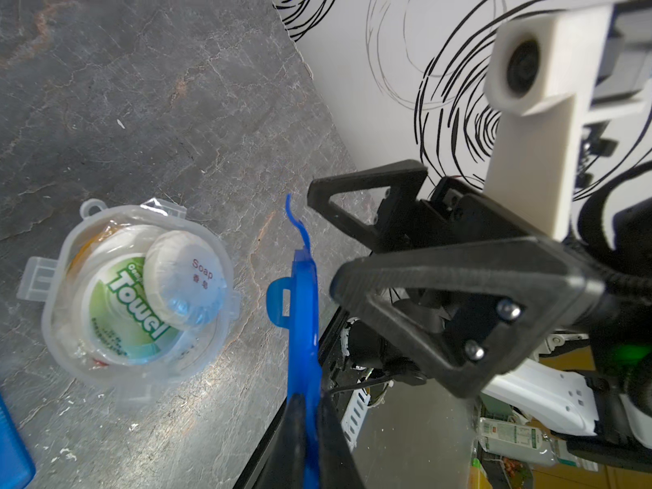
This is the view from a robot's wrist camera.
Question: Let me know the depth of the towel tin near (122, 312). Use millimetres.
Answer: Approx. 107 millimeters

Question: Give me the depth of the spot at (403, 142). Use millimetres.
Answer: Approx. 530 millimeters

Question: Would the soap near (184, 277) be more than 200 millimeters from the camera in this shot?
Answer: Nope

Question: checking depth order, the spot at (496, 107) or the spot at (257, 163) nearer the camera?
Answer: The spot at (496, 107)

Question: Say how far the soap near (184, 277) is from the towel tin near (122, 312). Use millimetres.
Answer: Approx. 27 millimeters

